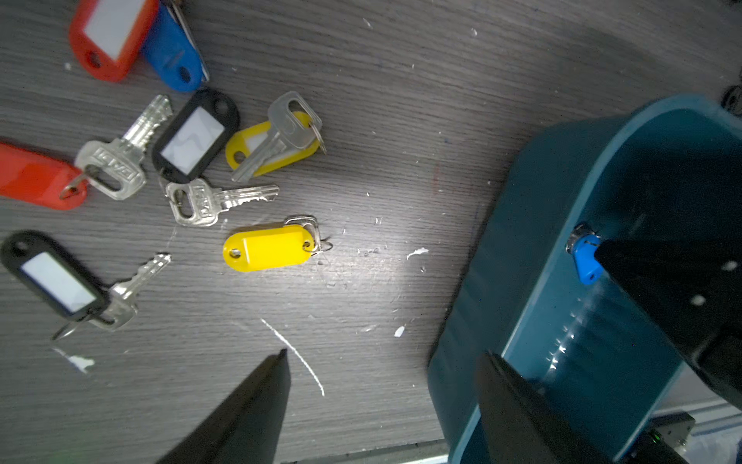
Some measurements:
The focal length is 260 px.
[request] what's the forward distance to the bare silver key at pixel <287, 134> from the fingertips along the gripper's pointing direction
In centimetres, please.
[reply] 7.7
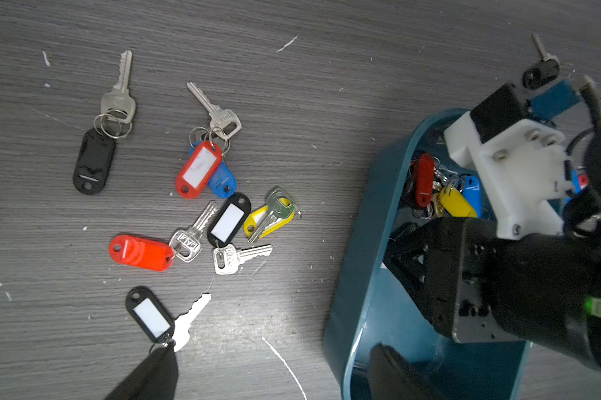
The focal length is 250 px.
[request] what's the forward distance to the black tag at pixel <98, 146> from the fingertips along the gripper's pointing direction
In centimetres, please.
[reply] 13.6
